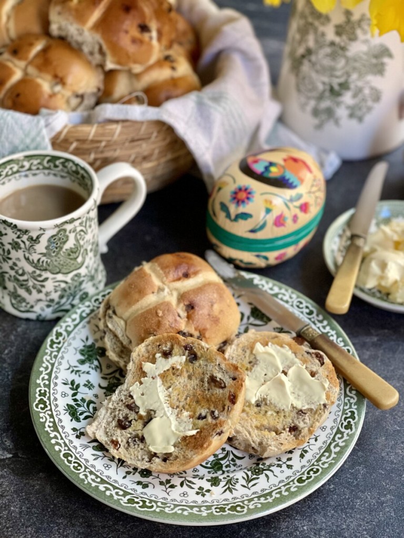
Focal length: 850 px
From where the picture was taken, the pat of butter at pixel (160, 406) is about 501 mm away.
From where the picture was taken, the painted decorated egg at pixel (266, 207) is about 599 mm away.
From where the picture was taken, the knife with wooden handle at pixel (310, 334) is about 558 mm away.
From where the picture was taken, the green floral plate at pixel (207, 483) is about 491 mm away.
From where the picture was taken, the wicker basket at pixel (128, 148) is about 635 mm away.
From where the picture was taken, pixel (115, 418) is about 508 mm away.
